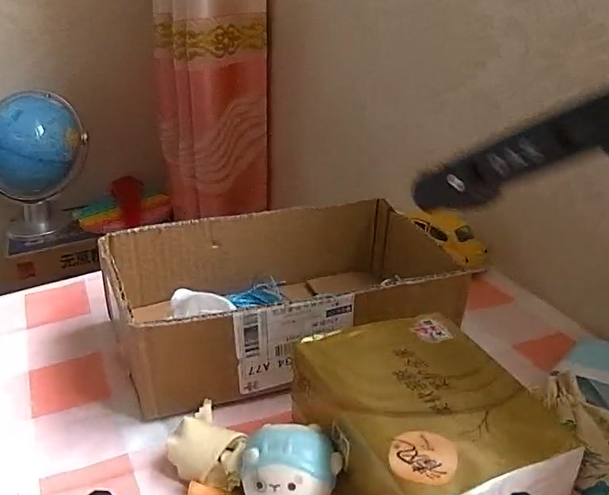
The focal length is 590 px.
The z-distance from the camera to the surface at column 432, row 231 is 0.538 meters.
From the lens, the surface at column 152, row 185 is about 1.320 meters away.
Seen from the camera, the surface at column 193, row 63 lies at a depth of 0.869 meters.
